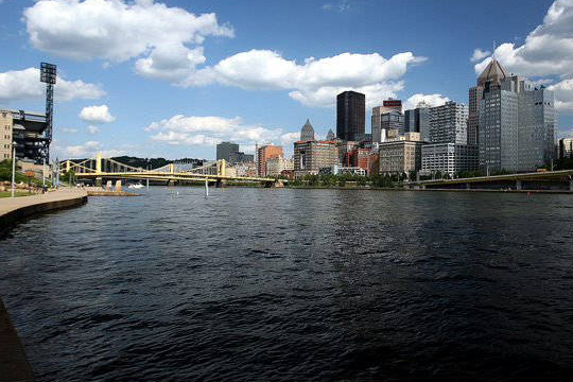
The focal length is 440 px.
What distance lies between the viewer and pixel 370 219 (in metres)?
37.5

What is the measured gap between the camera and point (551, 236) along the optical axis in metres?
25.2

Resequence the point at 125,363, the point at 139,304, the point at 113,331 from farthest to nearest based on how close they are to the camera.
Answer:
1. the point at 139,304
2. the point at 113,331
3. the point at 125,363

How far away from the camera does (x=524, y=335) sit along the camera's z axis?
8733mm

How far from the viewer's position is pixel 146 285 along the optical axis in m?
12.9

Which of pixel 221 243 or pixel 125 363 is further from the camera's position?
pixel 221 243

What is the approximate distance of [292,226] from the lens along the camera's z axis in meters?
30.8

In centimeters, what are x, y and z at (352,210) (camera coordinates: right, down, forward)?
(766, 219, 4941)

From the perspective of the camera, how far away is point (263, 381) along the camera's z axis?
6.82m

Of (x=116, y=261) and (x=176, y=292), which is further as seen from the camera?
(x=116, y=261)

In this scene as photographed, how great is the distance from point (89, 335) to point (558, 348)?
351 inches

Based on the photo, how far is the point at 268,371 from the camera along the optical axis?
7193mm

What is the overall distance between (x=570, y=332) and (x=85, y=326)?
998 cm

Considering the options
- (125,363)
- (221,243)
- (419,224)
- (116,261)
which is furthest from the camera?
(419,224)

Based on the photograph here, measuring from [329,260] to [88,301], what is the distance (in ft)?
29.4

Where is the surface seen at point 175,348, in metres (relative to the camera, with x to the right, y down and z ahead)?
(-2.00, 2.86, 8.14)

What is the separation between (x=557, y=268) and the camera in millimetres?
15365

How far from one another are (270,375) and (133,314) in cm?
441

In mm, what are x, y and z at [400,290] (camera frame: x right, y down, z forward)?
(3273, 2809, 12416)

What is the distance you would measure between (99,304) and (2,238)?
13873mm

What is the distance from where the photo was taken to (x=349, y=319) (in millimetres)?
9769

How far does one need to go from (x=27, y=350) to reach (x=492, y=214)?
136ft

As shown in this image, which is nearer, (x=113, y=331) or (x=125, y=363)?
(x=125, y=363)
